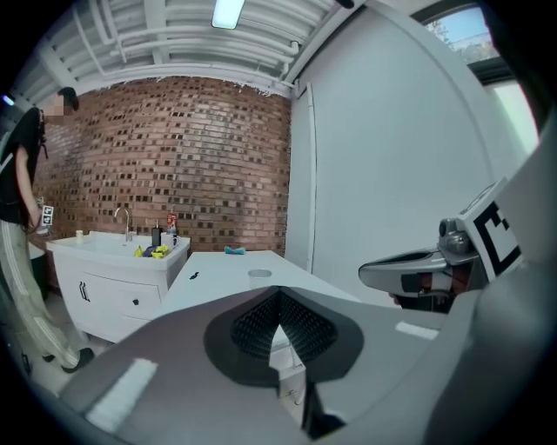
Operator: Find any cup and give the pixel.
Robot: (259, 277)
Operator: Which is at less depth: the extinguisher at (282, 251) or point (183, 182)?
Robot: Extinguisher not found
